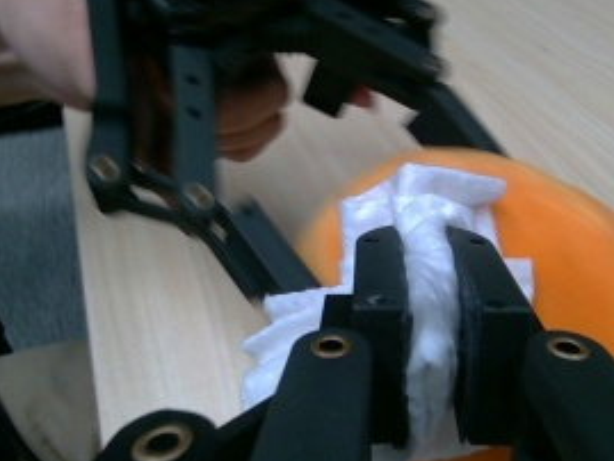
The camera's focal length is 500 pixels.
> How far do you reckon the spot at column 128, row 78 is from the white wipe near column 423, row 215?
3.6 in.
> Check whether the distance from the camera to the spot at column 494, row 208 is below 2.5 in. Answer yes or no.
No.
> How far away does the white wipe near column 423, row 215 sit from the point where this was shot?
4.2 in.
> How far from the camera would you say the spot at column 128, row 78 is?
5.7 in.
